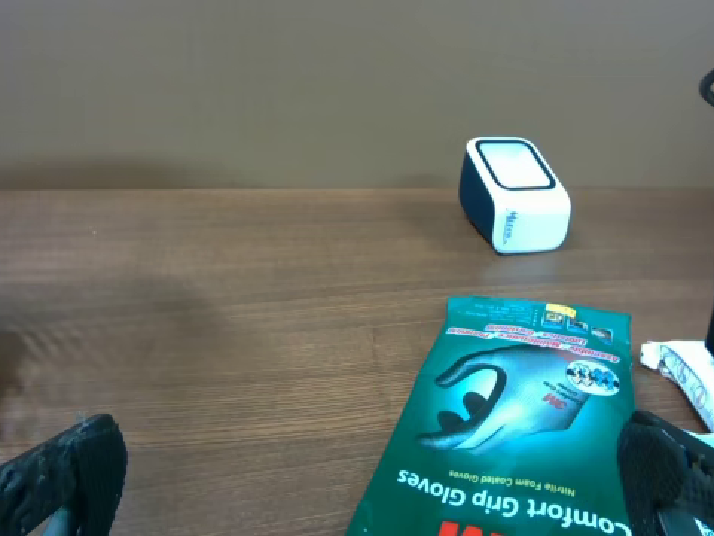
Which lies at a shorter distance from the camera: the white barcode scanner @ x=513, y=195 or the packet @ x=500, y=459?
Closer: the packet
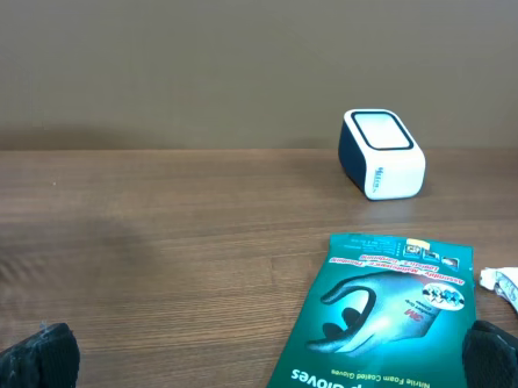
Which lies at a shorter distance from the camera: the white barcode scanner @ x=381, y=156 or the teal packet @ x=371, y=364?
Closer: the teal packet
